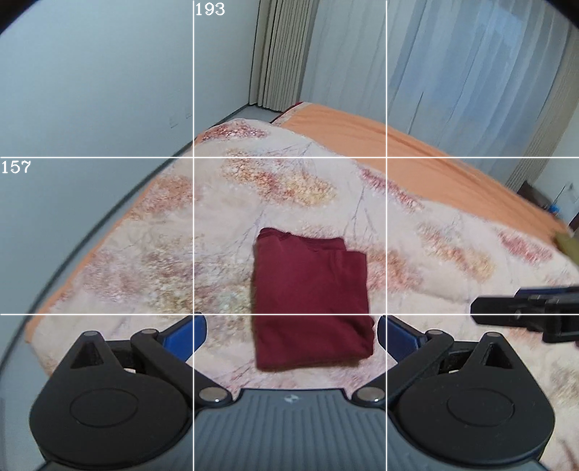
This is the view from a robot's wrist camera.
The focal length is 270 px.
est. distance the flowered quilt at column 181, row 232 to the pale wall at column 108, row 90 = 1059 mm
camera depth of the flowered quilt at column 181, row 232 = 533 mm
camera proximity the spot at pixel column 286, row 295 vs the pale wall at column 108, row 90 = the spot at pixel column 286, row 295
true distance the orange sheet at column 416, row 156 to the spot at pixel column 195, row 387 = 1395 mm
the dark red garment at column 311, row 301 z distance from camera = 462 mm
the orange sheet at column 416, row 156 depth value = 1194 mm
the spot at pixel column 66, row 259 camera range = 1075 mm
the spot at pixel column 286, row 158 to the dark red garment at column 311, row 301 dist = 415 mm
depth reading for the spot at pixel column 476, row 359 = 67 mm
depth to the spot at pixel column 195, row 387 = 62 mm
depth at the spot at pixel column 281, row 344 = 413 mm
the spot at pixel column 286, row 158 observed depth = 705 mm
